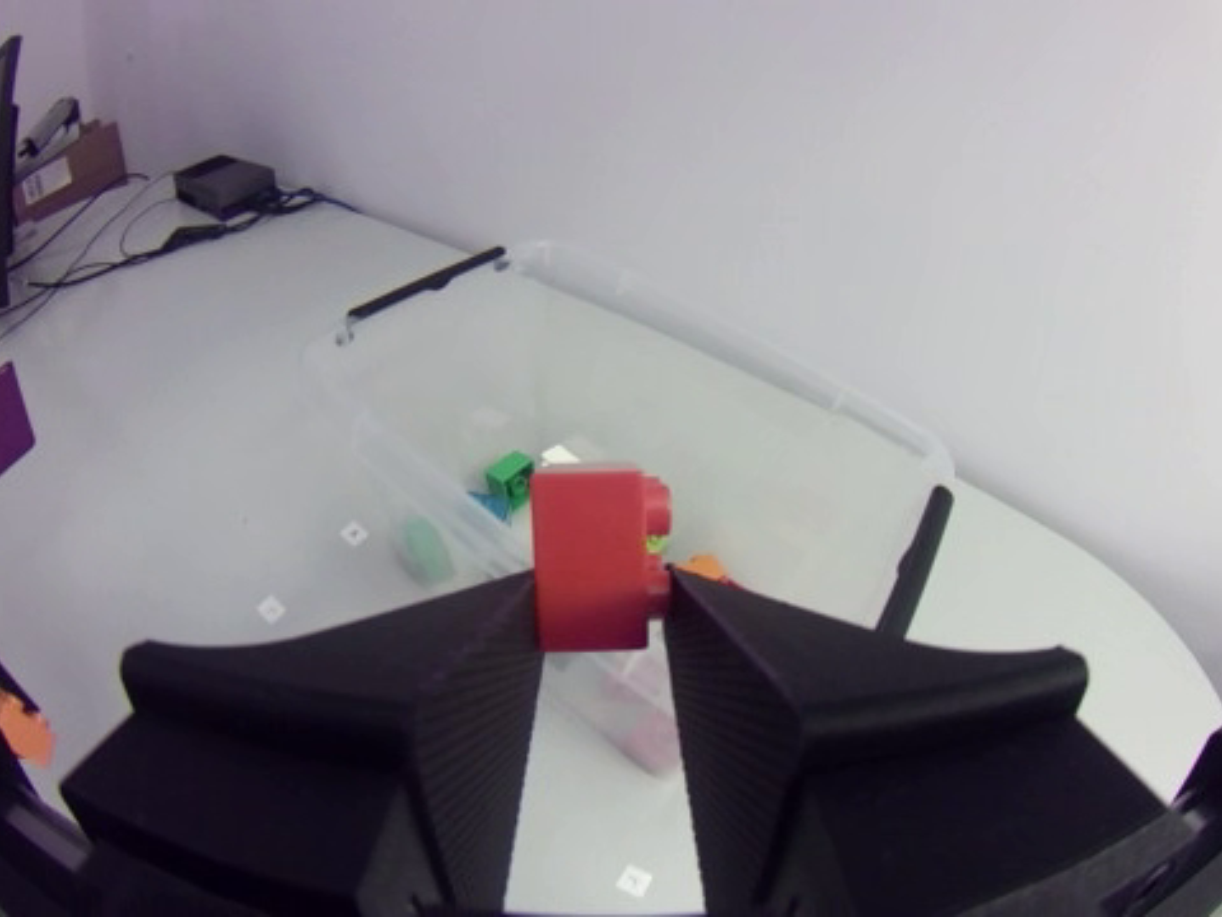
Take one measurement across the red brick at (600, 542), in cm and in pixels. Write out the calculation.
True span ≈ 3.1 cm
Opposite edges: (600, 467), (600, 650)
Span in the image = 650 − 467 = 183 px
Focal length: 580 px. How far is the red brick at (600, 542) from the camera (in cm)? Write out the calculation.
Distance from the camera = focal length × true span / span in the image = 580 × 3.1 / 183 = 9.8 cm
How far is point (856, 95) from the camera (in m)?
0.39
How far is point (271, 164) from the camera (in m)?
0.84
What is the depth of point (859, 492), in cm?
29.1
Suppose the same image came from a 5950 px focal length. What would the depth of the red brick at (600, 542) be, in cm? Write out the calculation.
Distance from the camera = focal length × true span / span in the image = 5950 × 3.1 / 183 = 100.8 cm
